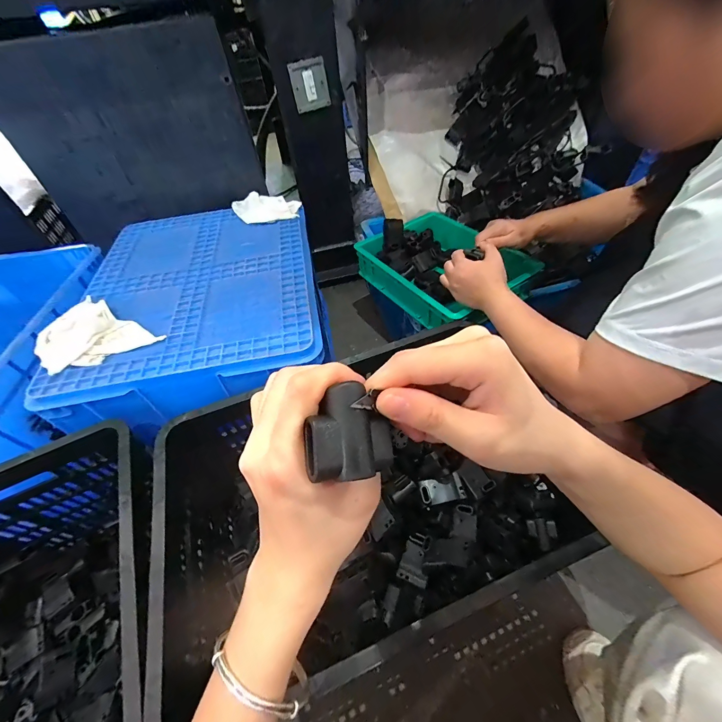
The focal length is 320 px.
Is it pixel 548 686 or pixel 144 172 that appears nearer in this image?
pixel 548 686

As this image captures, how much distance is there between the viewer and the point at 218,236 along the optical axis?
74.6 cm

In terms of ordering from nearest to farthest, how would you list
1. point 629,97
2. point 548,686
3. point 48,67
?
point 629,97
point 548,686
point 48,67

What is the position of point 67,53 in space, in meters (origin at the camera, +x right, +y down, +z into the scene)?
(-0.539, -0.565, 0.595)

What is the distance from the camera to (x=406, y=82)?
0.936 metres

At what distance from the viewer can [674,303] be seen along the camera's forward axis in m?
0.308

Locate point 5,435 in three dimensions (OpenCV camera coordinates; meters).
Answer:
(-0.581, 0.121, 0.530)

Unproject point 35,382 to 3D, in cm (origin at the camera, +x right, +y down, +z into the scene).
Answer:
(-49.7, 3.3, 49.5)

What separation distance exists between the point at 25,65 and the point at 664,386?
3.671 ft

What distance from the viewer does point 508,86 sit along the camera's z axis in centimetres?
92.6

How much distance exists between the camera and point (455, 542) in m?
0.463

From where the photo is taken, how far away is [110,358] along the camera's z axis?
1.712 feet

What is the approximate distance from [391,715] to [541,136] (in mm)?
1344

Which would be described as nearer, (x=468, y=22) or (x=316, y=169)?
(x=316, y=169)

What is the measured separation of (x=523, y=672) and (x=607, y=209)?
2.664 feet

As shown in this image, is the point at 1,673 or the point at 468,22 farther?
the point at 468,22

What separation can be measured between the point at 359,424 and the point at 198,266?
0.674 meters

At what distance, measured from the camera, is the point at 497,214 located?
0.982m

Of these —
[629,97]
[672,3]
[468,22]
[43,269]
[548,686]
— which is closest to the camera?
[672,3]

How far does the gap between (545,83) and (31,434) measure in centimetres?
148.5

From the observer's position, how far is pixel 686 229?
300mm

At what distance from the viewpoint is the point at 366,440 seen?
14.4cm

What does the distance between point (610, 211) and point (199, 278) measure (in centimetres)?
81.1
